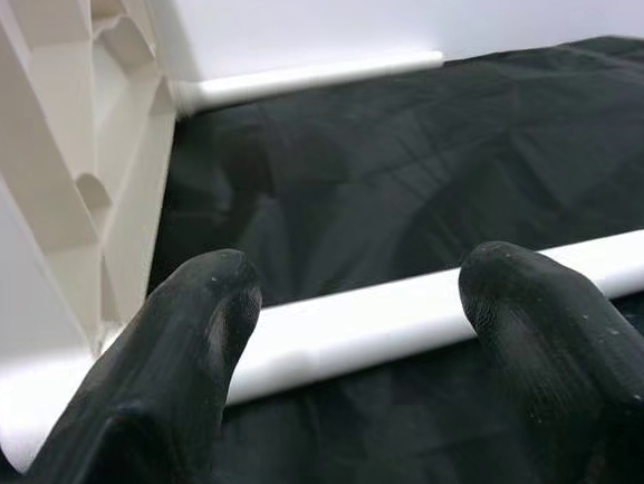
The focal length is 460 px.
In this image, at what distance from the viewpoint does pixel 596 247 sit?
0.238m

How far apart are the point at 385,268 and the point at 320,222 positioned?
72 millimetres

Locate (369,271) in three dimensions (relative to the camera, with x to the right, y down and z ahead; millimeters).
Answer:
(28, 17, 269)

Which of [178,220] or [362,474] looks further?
[178,220]

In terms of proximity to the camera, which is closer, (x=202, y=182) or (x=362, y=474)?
(x=362, y=474)

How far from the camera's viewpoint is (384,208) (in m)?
0.332

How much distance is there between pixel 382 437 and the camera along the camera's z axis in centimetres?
18.0

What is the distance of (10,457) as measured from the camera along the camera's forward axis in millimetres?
165

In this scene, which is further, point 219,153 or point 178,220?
point 219,153

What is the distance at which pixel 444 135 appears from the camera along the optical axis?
0.439 metres

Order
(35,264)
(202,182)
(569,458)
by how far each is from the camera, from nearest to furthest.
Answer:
(569,458), (35,264), (202,182)

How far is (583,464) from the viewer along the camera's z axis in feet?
0.201

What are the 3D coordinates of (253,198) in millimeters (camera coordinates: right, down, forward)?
(-55, -35, 366)

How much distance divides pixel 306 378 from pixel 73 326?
0.311 feet

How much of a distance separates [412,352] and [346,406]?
0.129 feet

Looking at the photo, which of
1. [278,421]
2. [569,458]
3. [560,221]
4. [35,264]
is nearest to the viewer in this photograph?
[569,458]

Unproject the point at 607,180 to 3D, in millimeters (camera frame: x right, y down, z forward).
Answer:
(211, -45, 333)

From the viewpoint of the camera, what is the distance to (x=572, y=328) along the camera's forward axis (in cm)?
6.5

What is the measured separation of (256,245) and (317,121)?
25.6 cm

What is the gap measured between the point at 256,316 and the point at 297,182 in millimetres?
295

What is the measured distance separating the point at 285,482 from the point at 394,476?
0.132 feet

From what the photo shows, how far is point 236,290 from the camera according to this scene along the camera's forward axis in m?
0.083

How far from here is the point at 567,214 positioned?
301mm
